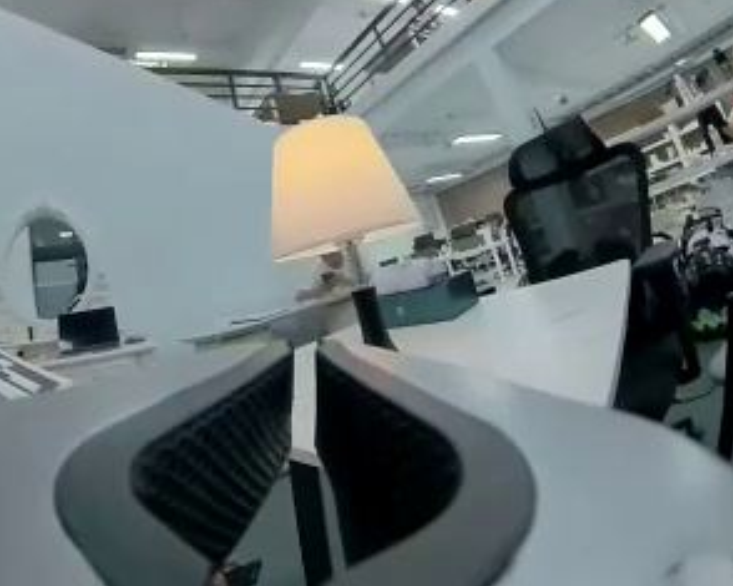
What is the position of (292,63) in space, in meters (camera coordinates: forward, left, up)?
(5.666, 1.245, 3.991)

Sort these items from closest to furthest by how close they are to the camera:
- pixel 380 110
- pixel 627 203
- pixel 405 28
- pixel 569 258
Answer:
1. pixel 627 203
2. pixel 569 258
3. pixel 405 28
4. pixel 380 110

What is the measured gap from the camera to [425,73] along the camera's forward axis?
3.389 m

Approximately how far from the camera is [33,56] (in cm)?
144.7

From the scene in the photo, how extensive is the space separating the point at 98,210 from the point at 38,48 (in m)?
1.193

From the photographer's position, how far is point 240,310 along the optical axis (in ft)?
7.726

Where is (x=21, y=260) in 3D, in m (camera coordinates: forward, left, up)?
(1.535, 1.799, 0.027)

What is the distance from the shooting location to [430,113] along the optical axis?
4.265 meters

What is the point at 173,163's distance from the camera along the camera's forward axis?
2.121 metres

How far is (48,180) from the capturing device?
159.6 centimetres

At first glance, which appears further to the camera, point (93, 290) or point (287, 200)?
point (93, 290)

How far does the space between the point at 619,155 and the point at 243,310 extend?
2117 mm

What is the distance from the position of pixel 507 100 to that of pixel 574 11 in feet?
3.581

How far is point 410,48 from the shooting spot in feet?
11.946

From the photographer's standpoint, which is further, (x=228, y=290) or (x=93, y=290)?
(x=228, y=290)

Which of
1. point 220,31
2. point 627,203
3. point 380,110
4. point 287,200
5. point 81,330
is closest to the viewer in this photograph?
point 287,200

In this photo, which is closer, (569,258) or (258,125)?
(569,258)

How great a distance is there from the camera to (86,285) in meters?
1.761

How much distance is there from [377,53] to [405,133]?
1.174 meters

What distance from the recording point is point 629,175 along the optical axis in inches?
39.87

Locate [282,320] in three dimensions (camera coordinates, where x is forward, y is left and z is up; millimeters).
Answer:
(2018, 435, -155)

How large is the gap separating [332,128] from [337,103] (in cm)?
461.5

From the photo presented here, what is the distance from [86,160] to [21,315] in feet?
3.141
